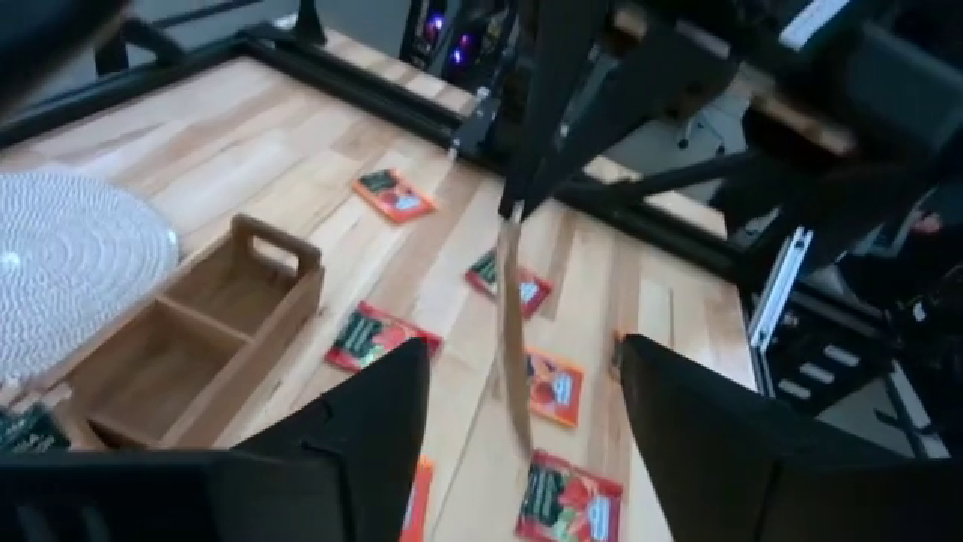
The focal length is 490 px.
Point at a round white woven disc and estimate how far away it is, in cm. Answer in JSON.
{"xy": [88, 243], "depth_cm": 35.6}
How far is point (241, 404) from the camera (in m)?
0.32
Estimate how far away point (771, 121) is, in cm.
17.2
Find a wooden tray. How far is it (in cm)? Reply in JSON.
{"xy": [166, 375], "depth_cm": 31.1}
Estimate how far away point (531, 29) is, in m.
0.17
